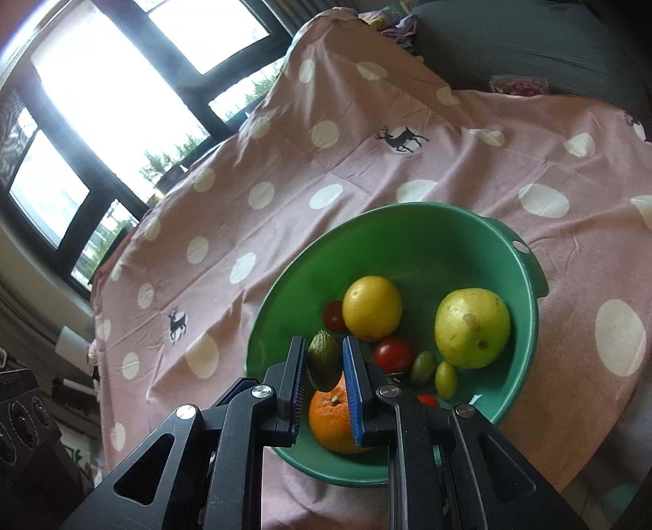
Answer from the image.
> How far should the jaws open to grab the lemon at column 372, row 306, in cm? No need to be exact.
5 cm
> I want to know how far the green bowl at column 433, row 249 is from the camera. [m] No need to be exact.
0.20 m
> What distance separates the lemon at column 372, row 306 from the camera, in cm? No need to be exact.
19 cm
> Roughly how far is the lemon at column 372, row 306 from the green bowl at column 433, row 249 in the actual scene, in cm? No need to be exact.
7 cm
